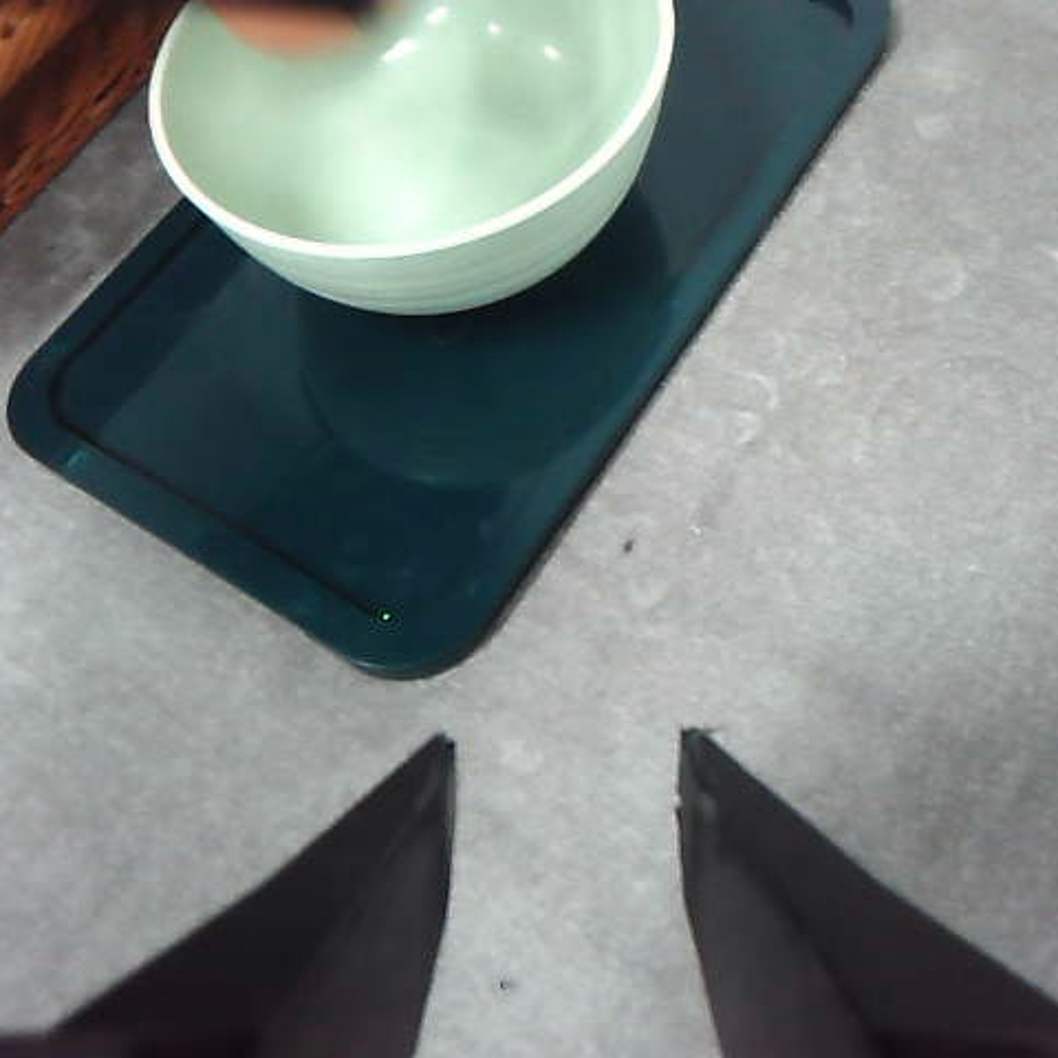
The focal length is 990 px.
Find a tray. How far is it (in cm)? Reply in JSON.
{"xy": [375, 472], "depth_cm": 26.9}
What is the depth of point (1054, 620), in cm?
23.6
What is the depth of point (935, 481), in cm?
25.3
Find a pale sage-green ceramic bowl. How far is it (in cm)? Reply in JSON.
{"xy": [419, 166], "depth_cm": 30.1}
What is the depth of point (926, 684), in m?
0.23
